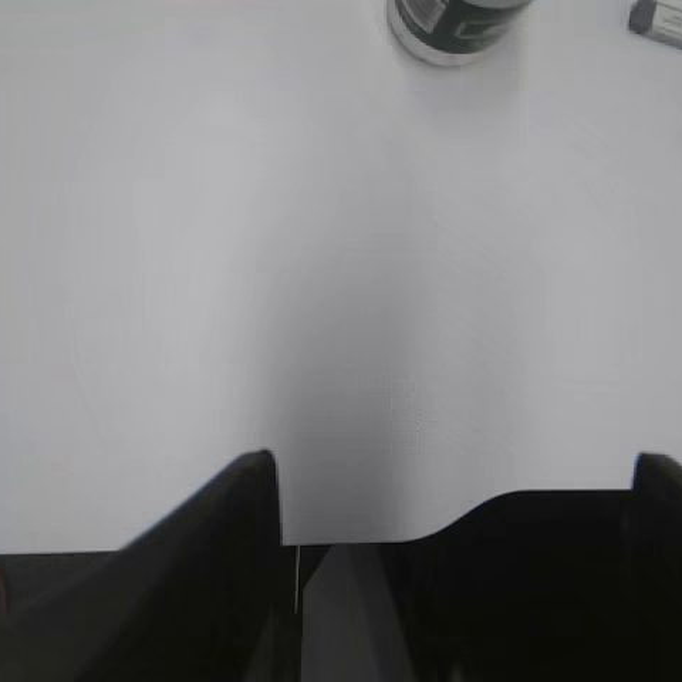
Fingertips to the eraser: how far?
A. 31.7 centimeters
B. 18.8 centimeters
A
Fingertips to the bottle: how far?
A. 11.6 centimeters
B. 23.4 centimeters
B
